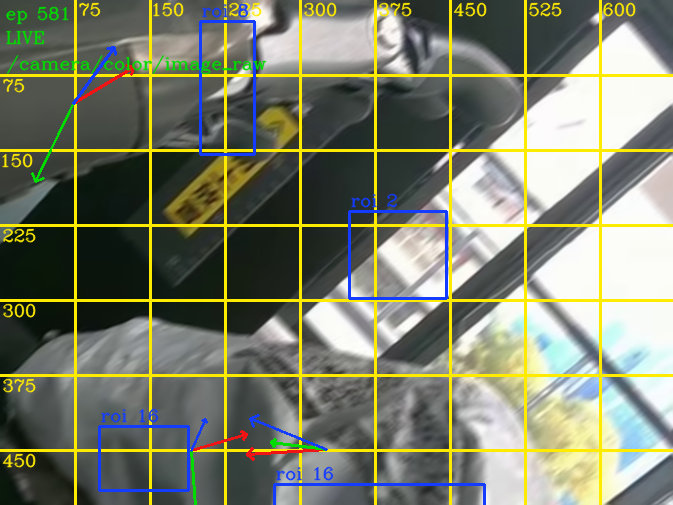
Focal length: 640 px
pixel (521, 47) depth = 34.8 cm.
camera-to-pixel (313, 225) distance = 37.3 cm.
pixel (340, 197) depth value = 37.0 cm.
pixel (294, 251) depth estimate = 37.5 cm.
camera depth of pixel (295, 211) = 37.2 cm.
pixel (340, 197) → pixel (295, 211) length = 2.7 cm.
